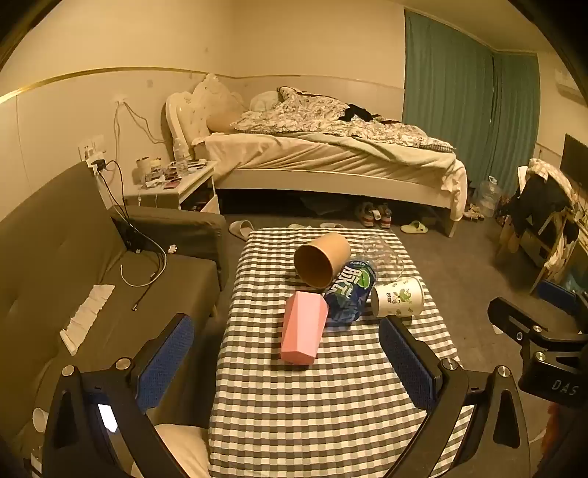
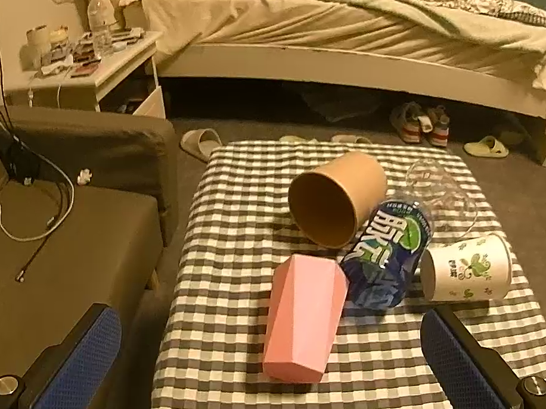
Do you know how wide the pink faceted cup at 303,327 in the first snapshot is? 5.7 cm
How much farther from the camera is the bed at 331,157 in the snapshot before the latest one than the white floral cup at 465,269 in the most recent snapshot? 99.8 cm
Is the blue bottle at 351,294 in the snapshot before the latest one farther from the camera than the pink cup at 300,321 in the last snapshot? yes
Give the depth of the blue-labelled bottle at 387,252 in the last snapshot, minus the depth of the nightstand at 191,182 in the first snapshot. -72.6 cm
